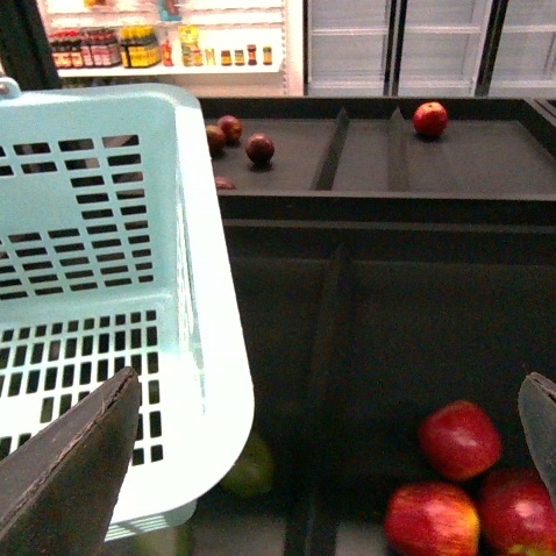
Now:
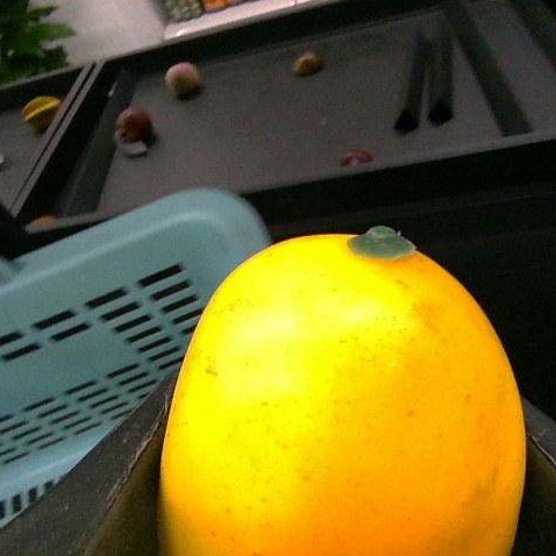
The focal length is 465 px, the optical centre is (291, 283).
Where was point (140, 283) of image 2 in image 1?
[103, 140]
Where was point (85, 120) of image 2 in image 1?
hidden
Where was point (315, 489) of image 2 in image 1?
out of view
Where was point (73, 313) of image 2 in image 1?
[48, 148]
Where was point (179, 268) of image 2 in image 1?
[137, 140]
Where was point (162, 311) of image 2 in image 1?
[111, 178]
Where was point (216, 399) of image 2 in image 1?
moved
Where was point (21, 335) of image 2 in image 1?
[2, 153]
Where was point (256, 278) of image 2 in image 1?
moved
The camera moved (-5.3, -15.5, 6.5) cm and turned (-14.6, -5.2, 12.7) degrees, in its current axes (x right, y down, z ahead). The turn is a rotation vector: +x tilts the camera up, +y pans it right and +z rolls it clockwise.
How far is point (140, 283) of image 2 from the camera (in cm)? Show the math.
Same point in image 1: (103, 140)
Lens distortion: small
Corrected for the turn = (103, 140) rotated by (14.6, 5.2, -12.7) degrees = (91, 52)
Shift in y = 52 − 283 = -231 px
Pixels from centre = 52 − 283 = -231 px
Depth = (focal length × move down − pixels from centre × move ahead) ÷ shift = (465 × (-15.5) − (-231) × 6.5) ÷ (-231) = (-7207.5 − (-1501.5)) ÷ (-231) = -5706 ÷ (-231) = 24.7 cm
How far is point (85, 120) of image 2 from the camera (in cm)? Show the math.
Same point in image 1: hidden, so can't triangulate
Estimated depth ≈ 115.3 cm
